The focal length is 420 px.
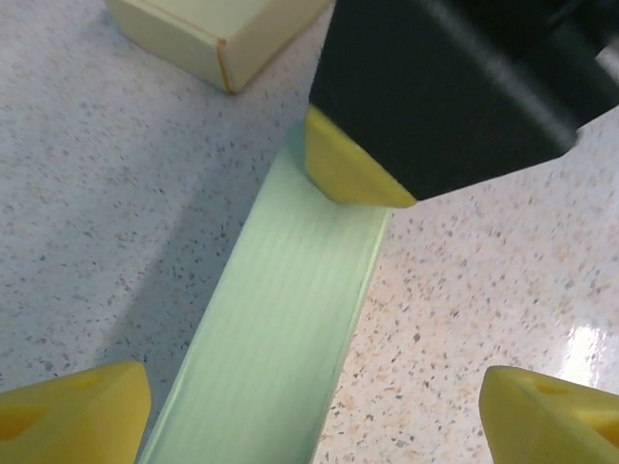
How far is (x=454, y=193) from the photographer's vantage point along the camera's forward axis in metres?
0.246

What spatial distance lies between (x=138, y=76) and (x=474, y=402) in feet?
0.960

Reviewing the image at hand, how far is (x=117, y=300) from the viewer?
0.745ft

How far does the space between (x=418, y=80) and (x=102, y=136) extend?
0.248 meters

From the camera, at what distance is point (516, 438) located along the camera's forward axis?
78 mm

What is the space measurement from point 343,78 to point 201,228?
17.2 centimetres

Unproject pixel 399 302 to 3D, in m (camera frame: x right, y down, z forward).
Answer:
(0.048, 0.038, 0.221)

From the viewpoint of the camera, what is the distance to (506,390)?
8.2 cm

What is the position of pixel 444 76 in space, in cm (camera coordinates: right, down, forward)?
(2.6, -3.0, 8.1)

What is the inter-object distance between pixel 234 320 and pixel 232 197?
14.1 cm

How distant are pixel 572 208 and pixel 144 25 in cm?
29.0

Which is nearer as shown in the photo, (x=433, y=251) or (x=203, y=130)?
(x=433, y=251)

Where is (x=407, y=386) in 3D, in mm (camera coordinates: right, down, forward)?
(48, 77, 204)

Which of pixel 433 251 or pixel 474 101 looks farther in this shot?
pixel 433 251

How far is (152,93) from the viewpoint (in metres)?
0.284

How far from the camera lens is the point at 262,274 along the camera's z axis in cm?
12.4

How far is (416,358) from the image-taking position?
0.210 meters

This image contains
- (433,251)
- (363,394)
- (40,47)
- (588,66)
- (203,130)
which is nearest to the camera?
(588,66)

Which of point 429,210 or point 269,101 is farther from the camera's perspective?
point 269,101

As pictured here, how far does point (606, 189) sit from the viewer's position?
0.243 m

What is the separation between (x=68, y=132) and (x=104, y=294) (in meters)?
0.119

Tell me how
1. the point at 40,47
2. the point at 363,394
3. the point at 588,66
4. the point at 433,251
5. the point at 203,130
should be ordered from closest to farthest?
1. the point at 588,66
2. the point at 363,394
3. the point at 433,251
4. the point at 203,130
5. the point at 40,47

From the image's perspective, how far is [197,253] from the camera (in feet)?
0.776
